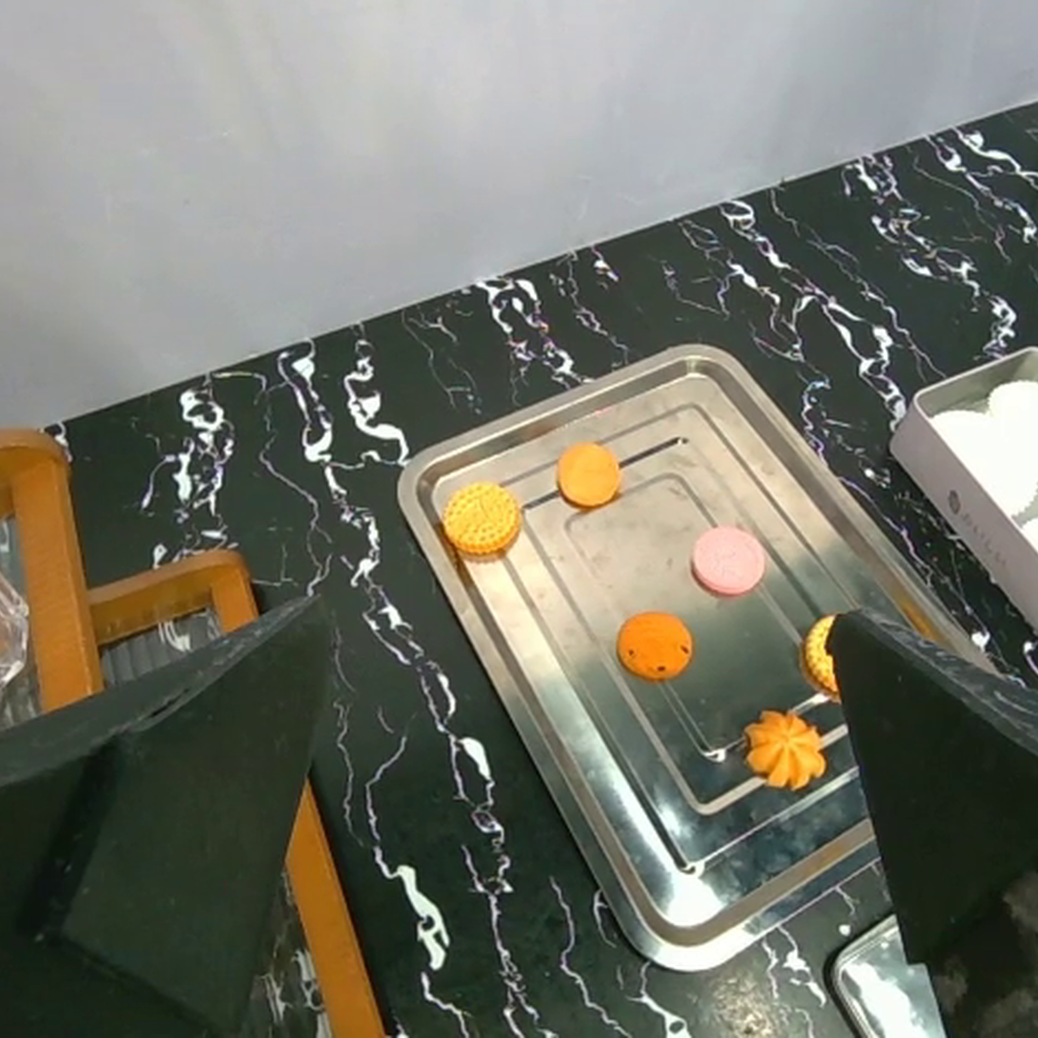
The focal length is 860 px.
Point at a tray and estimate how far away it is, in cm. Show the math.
Pixel: (551, 707)
Edge pixels: (587, 382), (849, 878)
Span in the image = √((849 − 587)² + (878 − 382)²) = 561 px
True span ≈ 35.1 cm
Depth = focal length × true span / span in the image = 860 × 35.1 / 561 = 53.8 cm
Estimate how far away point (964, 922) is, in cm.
10.0
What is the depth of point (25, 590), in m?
0.350
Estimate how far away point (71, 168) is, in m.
0.463
